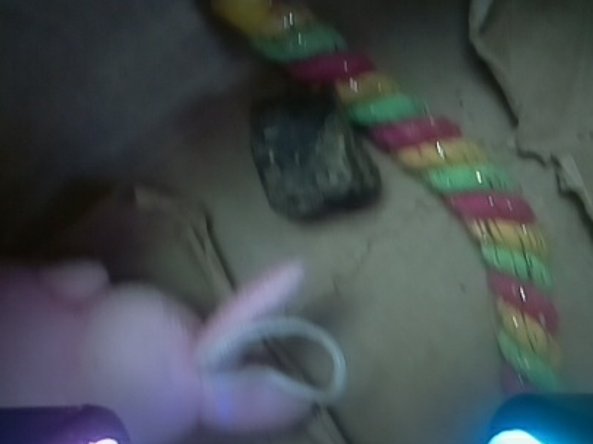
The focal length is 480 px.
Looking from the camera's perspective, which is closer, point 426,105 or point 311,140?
point 311,140

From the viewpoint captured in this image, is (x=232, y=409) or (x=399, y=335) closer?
(x=232, y=409)

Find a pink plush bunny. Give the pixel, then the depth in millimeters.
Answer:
[98, 344], 105 millimeters

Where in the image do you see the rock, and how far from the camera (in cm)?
[313,162], 12.9 cm

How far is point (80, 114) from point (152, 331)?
67 millimetres

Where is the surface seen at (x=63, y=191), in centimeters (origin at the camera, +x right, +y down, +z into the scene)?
(-6.9, -0.9, 14.2)

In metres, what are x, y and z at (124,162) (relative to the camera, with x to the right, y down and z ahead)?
(-0.052, -0.018, 0.147)

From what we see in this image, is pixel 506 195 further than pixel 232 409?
Yes

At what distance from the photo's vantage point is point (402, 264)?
0.153m

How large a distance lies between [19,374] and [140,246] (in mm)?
47

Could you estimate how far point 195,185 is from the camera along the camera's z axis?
150 mm

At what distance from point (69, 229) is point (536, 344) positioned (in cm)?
14.2

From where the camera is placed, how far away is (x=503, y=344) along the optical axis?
14.6cm

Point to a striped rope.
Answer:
[433,155]

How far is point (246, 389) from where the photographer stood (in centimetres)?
11.4

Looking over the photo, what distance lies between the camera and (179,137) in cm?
15.0

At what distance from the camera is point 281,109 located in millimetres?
133

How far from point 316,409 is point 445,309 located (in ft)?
0.168

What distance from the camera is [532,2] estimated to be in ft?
0.529

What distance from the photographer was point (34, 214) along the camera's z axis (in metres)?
0.140
